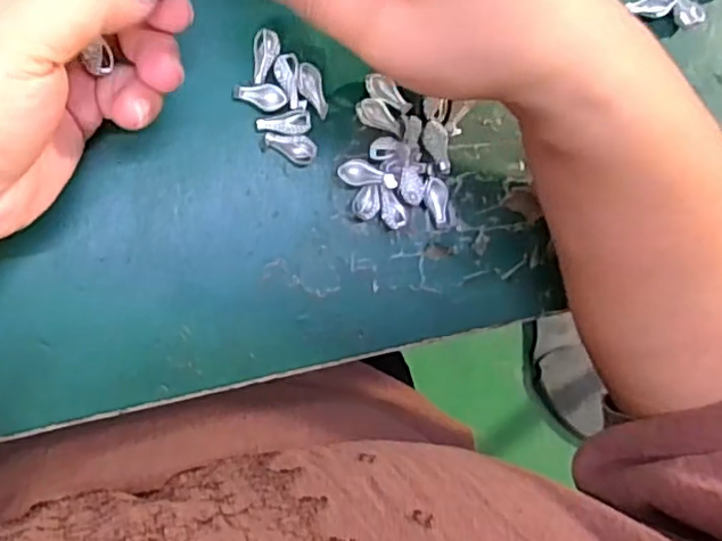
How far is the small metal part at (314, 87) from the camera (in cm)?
26.9
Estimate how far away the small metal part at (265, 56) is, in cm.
26.8
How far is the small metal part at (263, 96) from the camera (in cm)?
26.9
